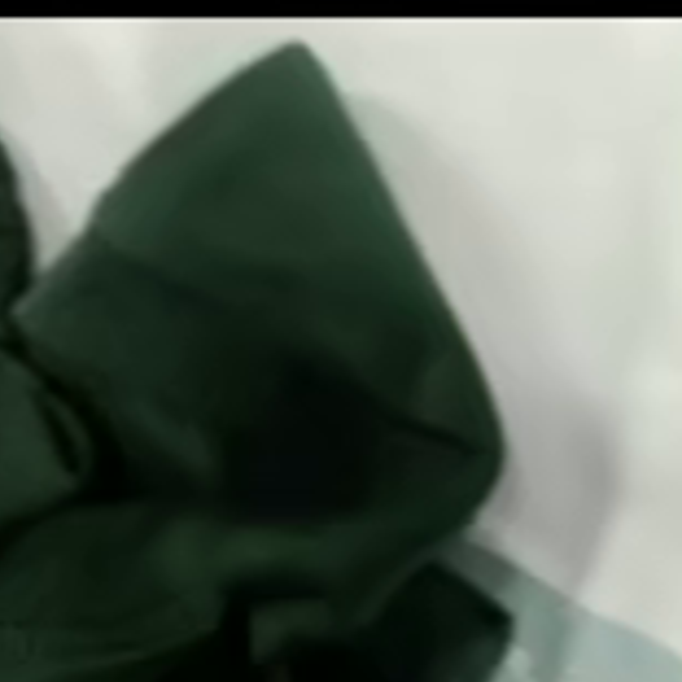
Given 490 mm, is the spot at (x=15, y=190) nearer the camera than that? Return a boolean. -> true
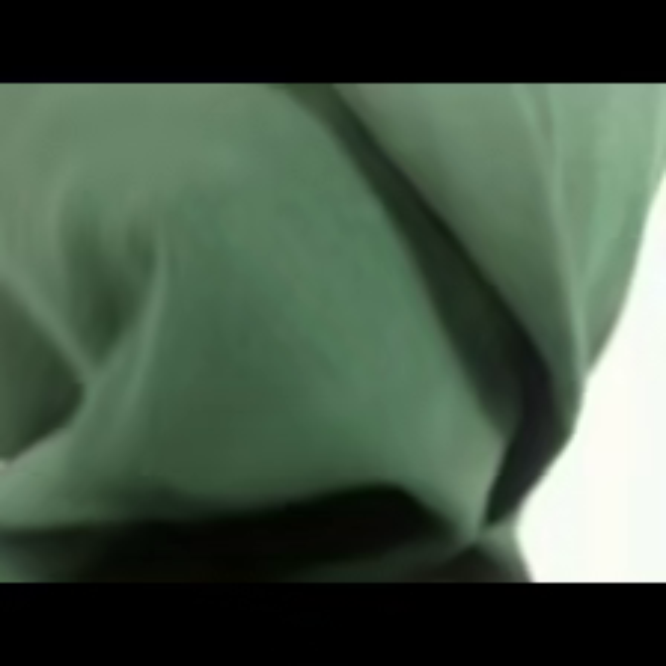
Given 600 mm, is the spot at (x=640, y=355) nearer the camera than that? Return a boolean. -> true
